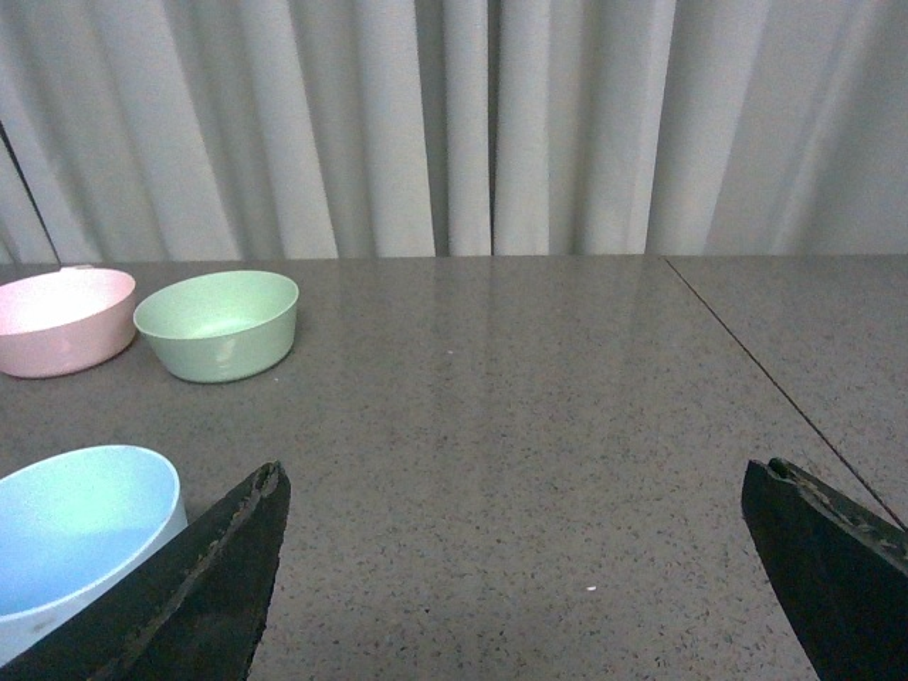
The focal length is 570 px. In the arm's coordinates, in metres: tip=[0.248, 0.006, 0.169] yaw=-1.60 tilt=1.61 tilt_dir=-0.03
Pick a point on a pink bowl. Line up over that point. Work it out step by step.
Pink bowl: at (64, 336)
Spot straight below the gripper: below the picture
Offset right in the picture ≈ -0.290 m
Offset up in the picture ≈ 0.275 m
Picture right, in the arm's axes = (cos(yaw), sin(yaw)) = (cos(-1.60), sin(-1.60)) = (-0.029, -1.000)
Picture up, in the arm's axes = (-sin(yaw), cos(yaw)) = (1.000, -0.029)
Move = offset right · picture right + offset up · picture up = -0.290 · (-0.029, -1.000) + 0.275 · (1.000, -0.029) = (0.283, 0.282) m
Goal = tip + move = (0.248, 0.006) + (0.283, 0.282) = (0.531, 0.288) m
Distance to move = √(0.283² + 0.282²) = 0.400 m
Lined up before moving (within 0.02 m)? 0.400 ≥ 0.02, so no
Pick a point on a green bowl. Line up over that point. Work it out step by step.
Green bowl: at (185, 327)
Spot straight below the gripper: below the picture
Offset right in the picture ≈ -0.233 m
Offset up in the picture ≈ 0.331 m
Picture right, in the arm's axes = (cos(yaw), sin(yaw)) = (cos(-1.60), sin(-1.60)) = (-0.029, -1.000)
Picture up, in the arm's axes = (-sin(yaw), cos(yaw)) = (1.000, -0.029)
Move = offset right · picture right + offset up · picture up = -0.233 · (-0.029, -1.000) + 0.331 · (1.000, -0.029) = (0.338, 0.223) m
Goal = tip + move = (0.248, 0.006) + (0.338, 0.223) = (0.586, 0.229) m
Distance to move = √(0.338² + 0.223²) = 0.405 m
Lined up before moving (within 0.02 m)? 0.405 ≥ 0.02, so no
